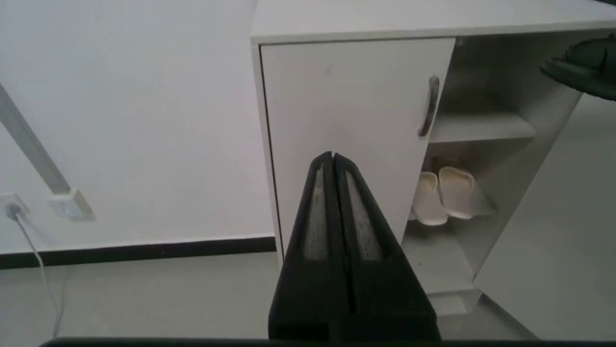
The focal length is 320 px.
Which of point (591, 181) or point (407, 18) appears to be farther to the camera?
point (591, 181)

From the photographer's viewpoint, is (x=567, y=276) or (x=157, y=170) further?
(x=157, y=170)

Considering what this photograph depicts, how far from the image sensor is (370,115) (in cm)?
42.3

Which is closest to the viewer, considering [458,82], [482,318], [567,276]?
[567,276]

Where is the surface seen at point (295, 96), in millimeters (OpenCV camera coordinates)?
(-14, -99, 393)

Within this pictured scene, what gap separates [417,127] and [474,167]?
412 mm

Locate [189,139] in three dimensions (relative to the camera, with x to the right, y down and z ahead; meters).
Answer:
(-0.275, -0.089, 0.744)

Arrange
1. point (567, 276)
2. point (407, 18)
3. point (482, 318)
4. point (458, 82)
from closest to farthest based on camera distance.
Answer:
point (407, 18) < point (567, 276) < point (458, 82) < point (482, 318)

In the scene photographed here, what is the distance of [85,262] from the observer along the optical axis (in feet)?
3.233

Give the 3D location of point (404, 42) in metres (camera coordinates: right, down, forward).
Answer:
(0.114, -0.156, 0.368)

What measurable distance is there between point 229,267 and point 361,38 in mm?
810

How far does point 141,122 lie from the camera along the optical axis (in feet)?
2.325

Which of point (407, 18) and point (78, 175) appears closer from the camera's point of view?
point (407, 18)

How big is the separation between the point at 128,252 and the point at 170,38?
2.226 feet

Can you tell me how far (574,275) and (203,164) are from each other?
79.8 centimetres

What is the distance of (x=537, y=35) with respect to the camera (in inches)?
21.44

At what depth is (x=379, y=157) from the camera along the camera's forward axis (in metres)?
0.472

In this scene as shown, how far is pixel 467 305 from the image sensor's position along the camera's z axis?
2.769 ft

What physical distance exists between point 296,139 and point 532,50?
0.470m

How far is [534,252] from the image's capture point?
60.8 cm

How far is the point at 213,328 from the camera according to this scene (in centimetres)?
84.3

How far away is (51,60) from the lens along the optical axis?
0.614m

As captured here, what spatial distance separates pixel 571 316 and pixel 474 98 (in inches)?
18.11
